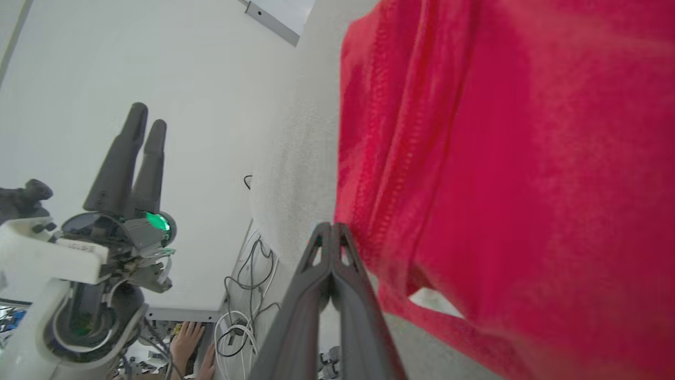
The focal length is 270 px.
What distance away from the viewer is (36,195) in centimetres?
17.9

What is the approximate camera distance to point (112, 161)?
18.3 cm

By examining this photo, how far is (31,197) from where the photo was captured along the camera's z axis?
17.7 cm

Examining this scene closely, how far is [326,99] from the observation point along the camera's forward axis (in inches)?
12.07

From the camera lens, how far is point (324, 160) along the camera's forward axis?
26.1 cm
